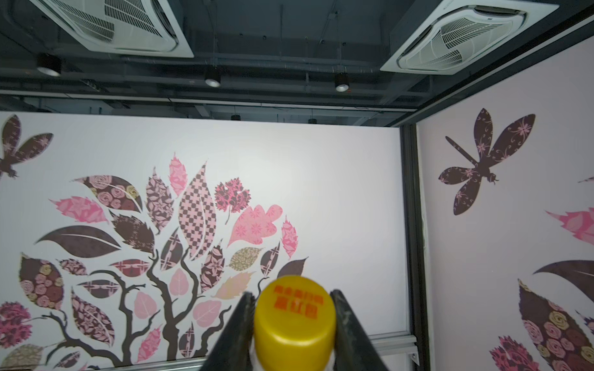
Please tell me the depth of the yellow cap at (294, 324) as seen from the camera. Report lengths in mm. 75 mm
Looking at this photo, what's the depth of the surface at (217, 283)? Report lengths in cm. 51.6 cm
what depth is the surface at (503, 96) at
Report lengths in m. 0.373 m
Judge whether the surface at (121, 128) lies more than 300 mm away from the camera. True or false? true
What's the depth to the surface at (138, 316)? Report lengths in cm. 48.6 cm
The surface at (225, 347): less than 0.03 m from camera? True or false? false
